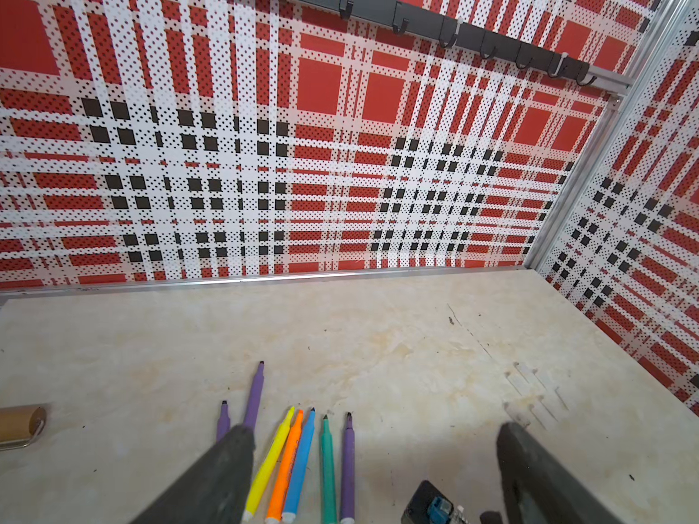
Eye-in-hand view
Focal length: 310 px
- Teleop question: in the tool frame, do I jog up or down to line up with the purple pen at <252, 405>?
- Down.
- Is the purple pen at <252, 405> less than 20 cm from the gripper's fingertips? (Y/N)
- N.
